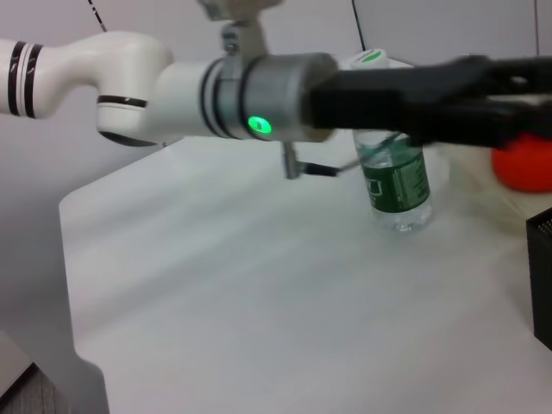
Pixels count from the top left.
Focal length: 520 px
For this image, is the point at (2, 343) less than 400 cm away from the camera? Yes
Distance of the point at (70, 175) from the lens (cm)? 86.2 cm
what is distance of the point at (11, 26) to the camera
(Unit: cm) 73.7 cm
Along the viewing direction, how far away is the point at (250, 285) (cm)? 53.0 cm
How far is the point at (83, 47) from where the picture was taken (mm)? 412 mm
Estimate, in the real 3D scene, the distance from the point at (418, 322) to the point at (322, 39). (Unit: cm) 63.6 cm
